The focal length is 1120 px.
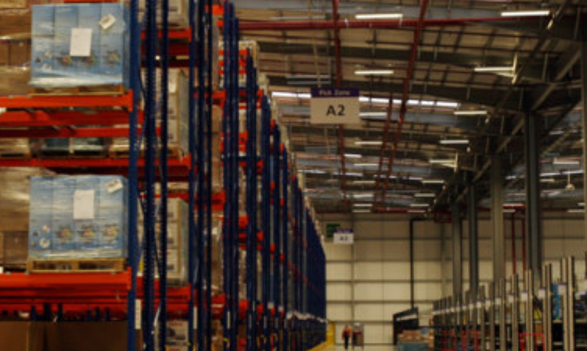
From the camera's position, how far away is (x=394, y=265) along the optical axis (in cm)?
6472

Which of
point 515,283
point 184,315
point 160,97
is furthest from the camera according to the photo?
point 515,283

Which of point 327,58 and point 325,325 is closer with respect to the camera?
point 327,58

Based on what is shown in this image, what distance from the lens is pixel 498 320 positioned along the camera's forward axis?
26.5 m

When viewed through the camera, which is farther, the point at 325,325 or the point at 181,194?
the point at 325,325

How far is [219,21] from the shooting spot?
17.0 m

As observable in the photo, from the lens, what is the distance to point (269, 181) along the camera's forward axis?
2305 centimetres

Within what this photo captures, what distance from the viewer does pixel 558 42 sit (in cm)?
3062

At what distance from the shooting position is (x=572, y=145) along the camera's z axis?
44.4 meters

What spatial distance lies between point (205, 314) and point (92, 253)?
4874mm

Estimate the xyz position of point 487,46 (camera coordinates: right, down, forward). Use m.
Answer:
(5.42, -3.62, 31.38)

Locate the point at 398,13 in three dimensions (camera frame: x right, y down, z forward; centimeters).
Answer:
(255, -394, 2712)

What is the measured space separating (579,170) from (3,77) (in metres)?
43.1

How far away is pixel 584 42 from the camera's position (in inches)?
1101

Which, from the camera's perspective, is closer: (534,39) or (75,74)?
(75,74)

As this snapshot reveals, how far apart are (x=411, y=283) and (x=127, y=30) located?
2191 inches

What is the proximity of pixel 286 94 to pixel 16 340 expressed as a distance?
27626 millimetres

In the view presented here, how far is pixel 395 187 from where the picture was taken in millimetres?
58045

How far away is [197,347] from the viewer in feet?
46.3

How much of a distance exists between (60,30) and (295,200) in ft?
81.5

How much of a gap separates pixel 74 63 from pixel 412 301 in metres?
55.6

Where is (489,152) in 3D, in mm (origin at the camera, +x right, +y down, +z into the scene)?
(7598, -912, 43668)

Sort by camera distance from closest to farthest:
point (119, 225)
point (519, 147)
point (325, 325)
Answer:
point (119, 225) → point (519, 147) → point (325, 325)
